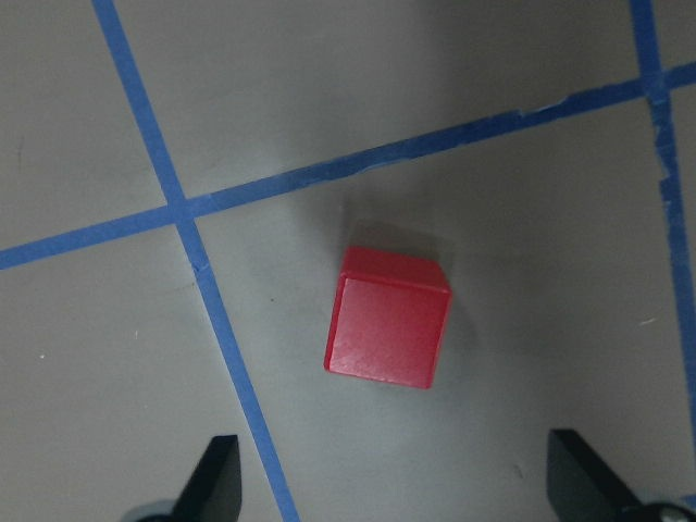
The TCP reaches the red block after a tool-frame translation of zero inches right, one inch up and two inches forward.
